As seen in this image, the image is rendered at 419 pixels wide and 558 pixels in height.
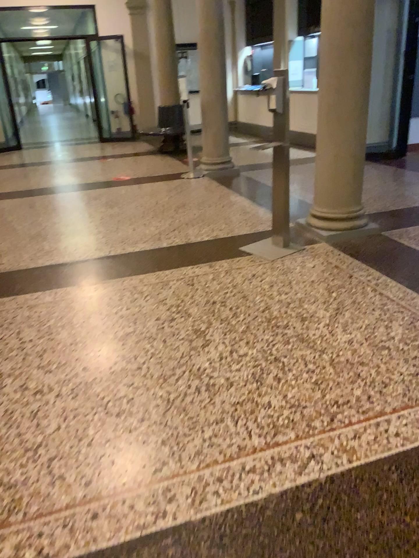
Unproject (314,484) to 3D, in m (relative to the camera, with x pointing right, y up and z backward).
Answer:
(0.37, -0.74, -1.62)

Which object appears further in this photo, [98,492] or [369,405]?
[369,405]

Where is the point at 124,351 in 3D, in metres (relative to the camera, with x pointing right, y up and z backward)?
(-0.46, -0.42, -2.52)

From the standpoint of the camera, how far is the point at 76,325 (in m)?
2.84

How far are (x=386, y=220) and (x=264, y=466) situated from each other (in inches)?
123

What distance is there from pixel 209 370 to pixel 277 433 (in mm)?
537

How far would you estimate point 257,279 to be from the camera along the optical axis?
3.32 m

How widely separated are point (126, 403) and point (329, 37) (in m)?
3.08

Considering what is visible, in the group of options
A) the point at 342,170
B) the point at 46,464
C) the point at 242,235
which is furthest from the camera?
the point at 242,235

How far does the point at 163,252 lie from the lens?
3.88 meters

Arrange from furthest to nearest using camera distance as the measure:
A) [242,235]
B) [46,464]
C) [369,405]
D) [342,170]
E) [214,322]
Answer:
[242,235] > [342,170] > [214,322] > [369,405] > [46,464]

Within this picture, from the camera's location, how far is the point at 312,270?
3.41 metres

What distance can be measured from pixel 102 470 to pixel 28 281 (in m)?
2.15

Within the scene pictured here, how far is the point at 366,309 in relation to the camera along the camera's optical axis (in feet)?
9.21

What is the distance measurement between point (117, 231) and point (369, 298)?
8.28 feet

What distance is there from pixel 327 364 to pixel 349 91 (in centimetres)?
230

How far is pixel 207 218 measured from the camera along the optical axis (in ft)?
15.3

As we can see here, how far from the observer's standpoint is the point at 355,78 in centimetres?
353

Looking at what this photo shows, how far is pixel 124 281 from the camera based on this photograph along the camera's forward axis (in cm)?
344

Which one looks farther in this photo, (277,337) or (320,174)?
(320,174)

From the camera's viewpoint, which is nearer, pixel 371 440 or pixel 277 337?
pixel 371 440

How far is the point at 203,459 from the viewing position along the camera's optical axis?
1748 millimetres

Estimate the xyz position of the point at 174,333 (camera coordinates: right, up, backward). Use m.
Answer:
(-0.19, -0.35, -2.66)
